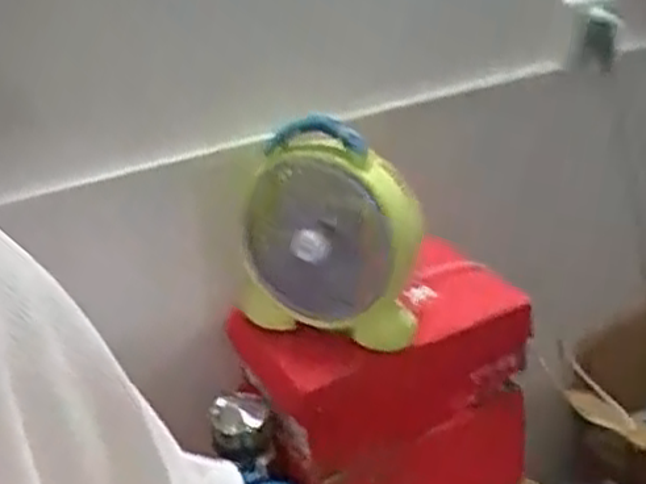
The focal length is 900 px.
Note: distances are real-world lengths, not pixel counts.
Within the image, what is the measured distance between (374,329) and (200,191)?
0.268 m

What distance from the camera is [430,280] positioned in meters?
1.221

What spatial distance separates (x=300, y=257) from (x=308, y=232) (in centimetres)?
3.8

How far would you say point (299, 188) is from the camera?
1.042 meters

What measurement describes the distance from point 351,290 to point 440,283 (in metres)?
0.174

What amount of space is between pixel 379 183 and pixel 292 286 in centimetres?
16.9

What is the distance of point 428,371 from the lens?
1.022 metres

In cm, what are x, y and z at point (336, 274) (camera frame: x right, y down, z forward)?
(1.6, 3.9, 107.8)

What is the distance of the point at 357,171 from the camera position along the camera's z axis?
41.38 inches

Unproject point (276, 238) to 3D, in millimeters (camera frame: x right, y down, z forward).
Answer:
(-55, -4, 1076)

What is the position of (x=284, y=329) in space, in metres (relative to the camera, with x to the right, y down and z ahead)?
(-0.047, 0.109, 1.112)

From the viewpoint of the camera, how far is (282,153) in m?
1.070

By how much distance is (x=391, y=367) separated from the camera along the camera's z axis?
105.8 cm

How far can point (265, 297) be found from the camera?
1112mm

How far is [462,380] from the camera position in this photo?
102.5 centimetres

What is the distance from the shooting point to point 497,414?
114.9 cm

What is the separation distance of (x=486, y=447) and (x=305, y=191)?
40.4cm

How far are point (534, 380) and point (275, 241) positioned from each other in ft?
1.975
